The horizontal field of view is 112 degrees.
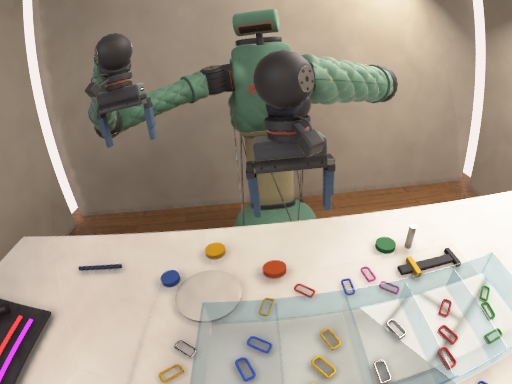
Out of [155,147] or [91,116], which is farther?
[155,147]

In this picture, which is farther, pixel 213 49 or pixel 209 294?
pixel 213 49

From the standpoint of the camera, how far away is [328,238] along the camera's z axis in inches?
21.35

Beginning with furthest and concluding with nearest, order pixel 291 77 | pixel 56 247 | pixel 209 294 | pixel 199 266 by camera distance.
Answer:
pixel 56 247 → pixel 199 266 → pixel 209 294 → pixel 291 77

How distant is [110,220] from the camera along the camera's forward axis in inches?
85.10

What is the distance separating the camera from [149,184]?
7.031 ft

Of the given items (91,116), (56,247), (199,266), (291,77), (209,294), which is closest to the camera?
(291,77)

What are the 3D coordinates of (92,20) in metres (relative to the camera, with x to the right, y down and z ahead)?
(-1.298, -1.361, 1.468)

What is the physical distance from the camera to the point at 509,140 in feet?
4.53

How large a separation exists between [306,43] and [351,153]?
3.118ft

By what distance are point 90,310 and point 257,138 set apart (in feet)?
1.47

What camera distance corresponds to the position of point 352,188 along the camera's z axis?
2.19 m

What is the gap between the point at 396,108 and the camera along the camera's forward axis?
6.105 feet

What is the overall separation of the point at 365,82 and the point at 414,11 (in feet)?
6.29

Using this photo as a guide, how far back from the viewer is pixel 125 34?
5.114 ft

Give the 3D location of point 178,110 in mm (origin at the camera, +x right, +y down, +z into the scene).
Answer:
(-590, -621, 1863)

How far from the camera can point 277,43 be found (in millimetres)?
1069

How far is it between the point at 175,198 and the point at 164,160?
0.36m

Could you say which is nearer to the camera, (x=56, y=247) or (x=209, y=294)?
(x=209, y=294)

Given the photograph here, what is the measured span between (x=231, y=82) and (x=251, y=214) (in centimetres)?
83.2

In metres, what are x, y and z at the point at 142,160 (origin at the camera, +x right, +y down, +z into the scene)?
(-0.953, -0.264, 2.040)

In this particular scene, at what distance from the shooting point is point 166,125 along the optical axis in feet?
6.28

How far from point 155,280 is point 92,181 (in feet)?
7.00
